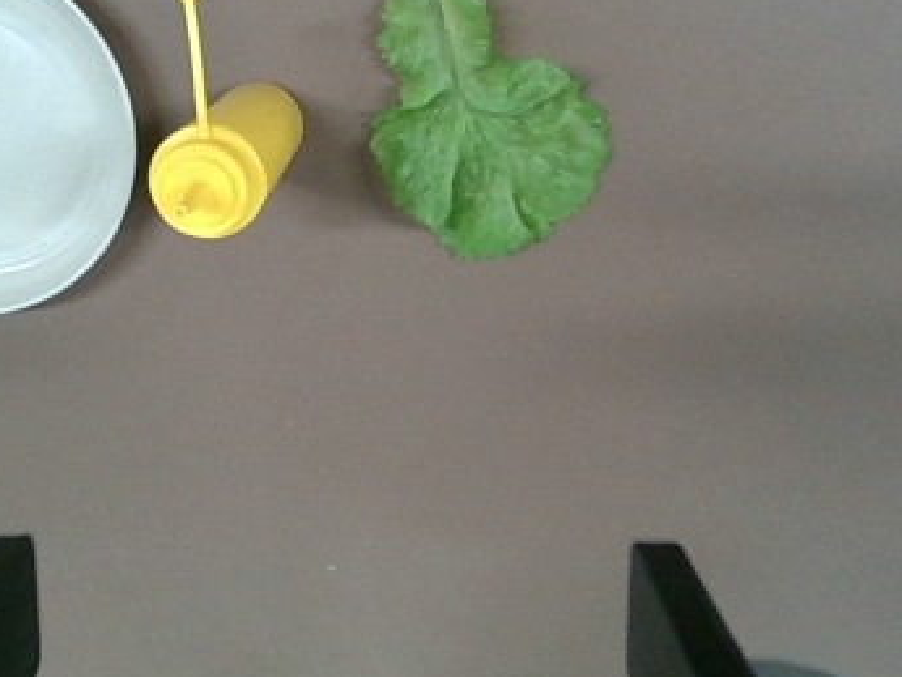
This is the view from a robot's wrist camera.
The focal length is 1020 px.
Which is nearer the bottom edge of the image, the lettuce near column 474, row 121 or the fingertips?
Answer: The fingertips
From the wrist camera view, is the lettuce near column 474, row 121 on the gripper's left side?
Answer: Nope
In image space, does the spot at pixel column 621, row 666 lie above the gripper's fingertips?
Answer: Nope
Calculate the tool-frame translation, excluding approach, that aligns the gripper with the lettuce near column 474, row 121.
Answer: 49 millimeters to the right / 57 millimeters up
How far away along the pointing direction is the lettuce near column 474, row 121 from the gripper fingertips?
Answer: 375 millimeters
